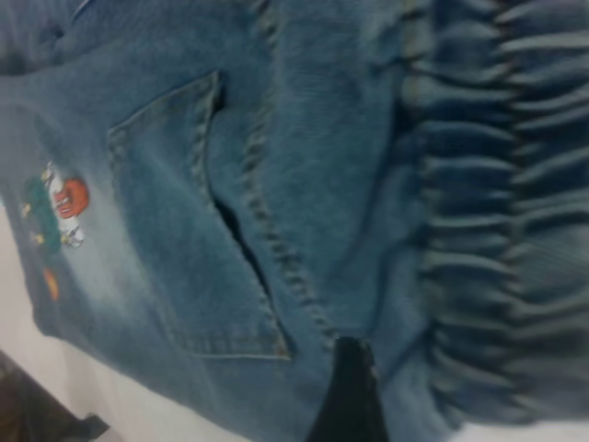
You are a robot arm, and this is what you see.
Prompt: Give the depth of the point at column 203, row 348 relative to the camera. Answer in inches.
Response: Looking through the camera, the point at column 203, row 348 is about 10.6 inches away.

Prompt: Depth to the point at column 537, row 352, please. Answer in inches.
Response: The distance between the lens and the point at column 537, row 352 is 5.0 inches.

Prompt: From where this photo was taken, how far away is the point at column 236, row 296 in inches?
Response: From the viewpoint of this photo, the point at column 236, row 296 is 9.2 inches away.

Prompt: How far into the scene is the point at column 566, row 177, counting from the camera in inches?
Response: The z-distance from the camera to the point at column 566, row 177 is 4.8 inches.

Prompt: depth of the point at column 345, row 240
Answer in inches.
Response: The camera's distance to the point at column 345, row 240 comes out to 6.6 inches.

Prompt: Give an estimate of the distance between the point at column 203, row 348 and the point at column 236, row 296. Answer in inches.
Response: The actual distance between the point at column 203, row 348 and the point at column 236, row 296 is close to 2.0 inches.

Prompt: Tell me if the point at column 101, row 393 is farther away than the point at column 364, row 208. Yes or no?
Response: yes

Prompt: Tell me the distance between the point at column 537, row 352 and the point at column 364, row 208. Answer in inches.
Response: The segment joining the point at column 537, row 352 and the point at column 364, row 208 has a length of 2.3 inches.

